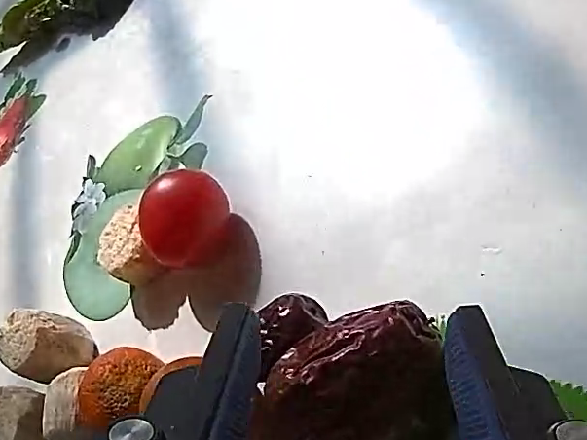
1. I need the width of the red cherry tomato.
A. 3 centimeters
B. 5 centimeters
A
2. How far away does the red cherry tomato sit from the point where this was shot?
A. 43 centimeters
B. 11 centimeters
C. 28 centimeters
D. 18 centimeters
D
